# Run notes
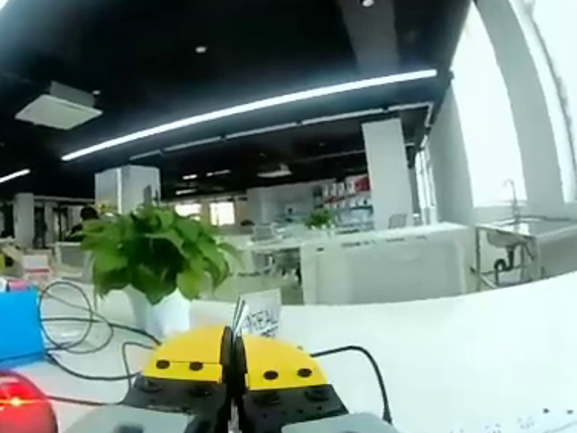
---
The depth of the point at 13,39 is 1.8 m.
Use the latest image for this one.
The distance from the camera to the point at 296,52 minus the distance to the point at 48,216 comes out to -1.2 m.
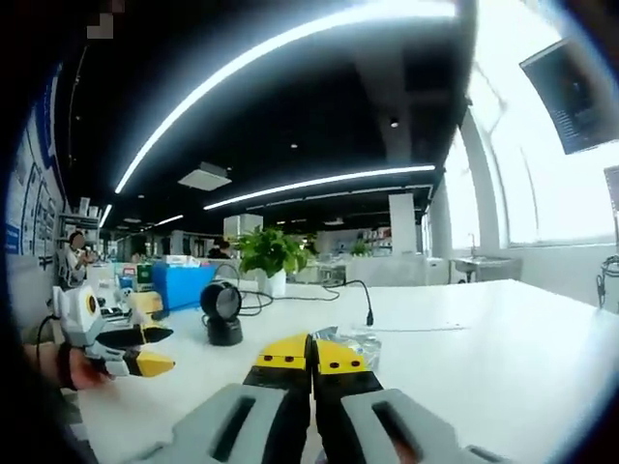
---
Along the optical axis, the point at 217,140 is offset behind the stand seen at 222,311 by 2.3 m.
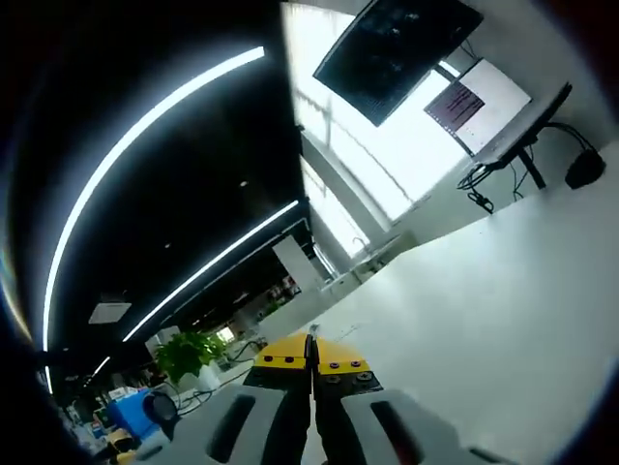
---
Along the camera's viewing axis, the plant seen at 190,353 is 0.7 m out.
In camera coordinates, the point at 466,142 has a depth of 0.5 m.
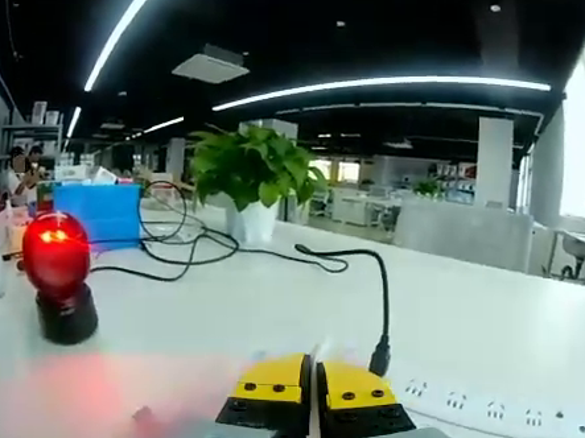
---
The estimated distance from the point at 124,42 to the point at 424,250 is 4.3 m.
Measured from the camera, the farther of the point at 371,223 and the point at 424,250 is the point at 371,223.
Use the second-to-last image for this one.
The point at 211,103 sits 1.5 m from the camera.
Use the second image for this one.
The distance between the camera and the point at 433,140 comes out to 2.8 m.
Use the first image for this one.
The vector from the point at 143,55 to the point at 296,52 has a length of 1.6 m.
